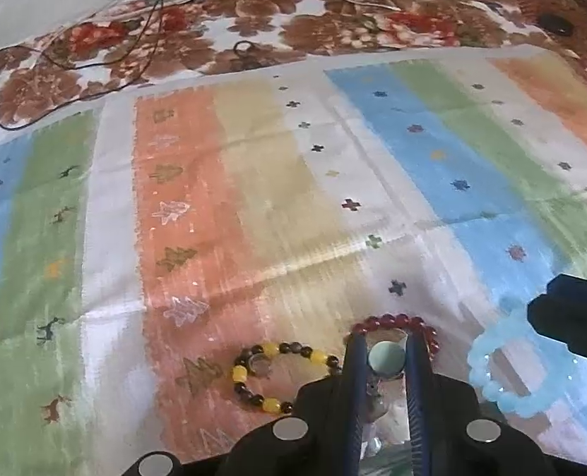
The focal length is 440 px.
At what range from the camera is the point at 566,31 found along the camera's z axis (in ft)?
2.704

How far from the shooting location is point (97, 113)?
626 mm

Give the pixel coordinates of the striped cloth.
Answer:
(306, 200)

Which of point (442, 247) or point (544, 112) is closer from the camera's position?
point (442, 247)

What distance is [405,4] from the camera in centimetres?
83.8

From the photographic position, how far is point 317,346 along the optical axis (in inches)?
14.08

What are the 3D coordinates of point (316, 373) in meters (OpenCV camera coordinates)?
(0.016, 0.109, 0.340)

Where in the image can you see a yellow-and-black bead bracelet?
[264, 378]

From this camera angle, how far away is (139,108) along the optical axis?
2.050ft

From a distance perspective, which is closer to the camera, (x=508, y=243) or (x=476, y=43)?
(x=508, y=243)

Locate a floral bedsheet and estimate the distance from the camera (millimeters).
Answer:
(364, 17), 816 millimeters

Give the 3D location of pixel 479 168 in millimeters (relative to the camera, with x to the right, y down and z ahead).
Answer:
(234, -91, 511)

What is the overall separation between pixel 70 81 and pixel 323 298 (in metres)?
0.660

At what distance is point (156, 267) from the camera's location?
0.422 meters

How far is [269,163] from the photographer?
52.4cm

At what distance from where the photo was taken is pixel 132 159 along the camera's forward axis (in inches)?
21.23

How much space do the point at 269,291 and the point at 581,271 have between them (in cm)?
32.9

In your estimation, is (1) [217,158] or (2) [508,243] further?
(1) [217,158]

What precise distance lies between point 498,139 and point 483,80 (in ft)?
0.655

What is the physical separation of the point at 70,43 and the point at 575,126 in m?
1.000
